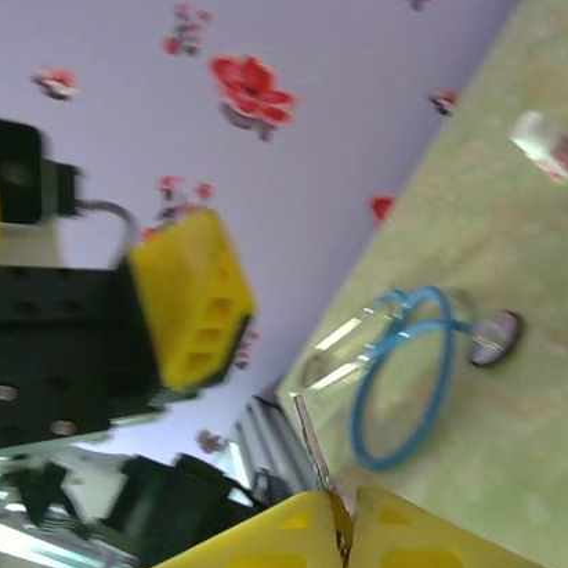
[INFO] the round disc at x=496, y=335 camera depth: 36.8cm
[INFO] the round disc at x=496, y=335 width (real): 4.5cm
